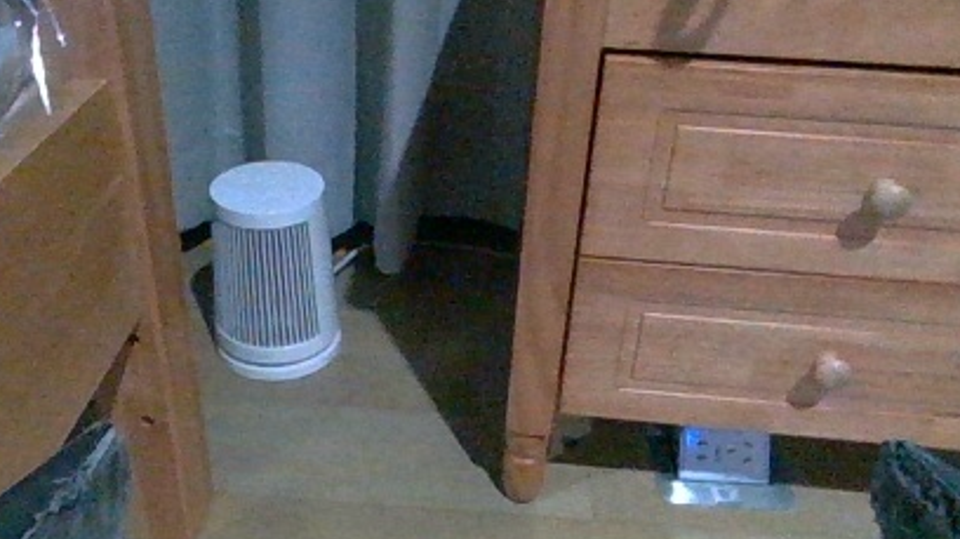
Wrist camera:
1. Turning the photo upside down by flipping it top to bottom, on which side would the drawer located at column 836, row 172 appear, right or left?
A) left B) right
B
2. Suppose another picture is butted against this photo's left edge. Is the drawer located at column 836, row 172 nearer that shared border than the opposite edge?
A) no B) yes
A
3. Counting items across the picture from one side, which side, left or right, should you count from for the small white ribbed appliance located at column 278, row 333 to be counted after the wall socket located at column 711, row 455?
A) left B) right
B
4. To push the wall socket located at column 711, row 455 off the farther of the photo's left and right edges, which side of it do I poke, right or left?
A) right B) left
A
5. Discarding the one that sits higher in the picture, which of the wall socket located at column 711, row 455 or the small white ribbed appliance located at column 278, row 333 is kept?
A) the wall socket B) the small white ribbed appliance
A
